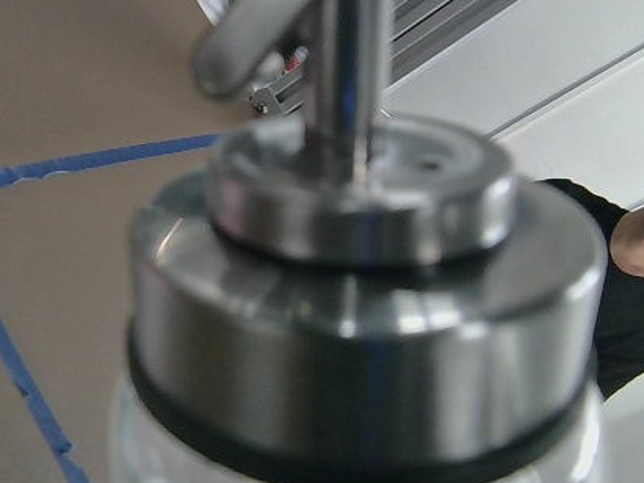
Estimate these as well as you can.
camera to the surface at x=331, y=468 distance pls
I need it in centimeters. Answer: 15.9 cm
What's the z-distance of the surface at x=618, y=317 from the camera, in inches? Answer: 62.9 in
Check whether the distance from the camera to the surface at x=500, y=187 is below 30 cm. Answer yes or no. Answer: yes
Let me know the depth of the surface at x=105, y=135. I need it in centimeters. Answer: 44.0 cm
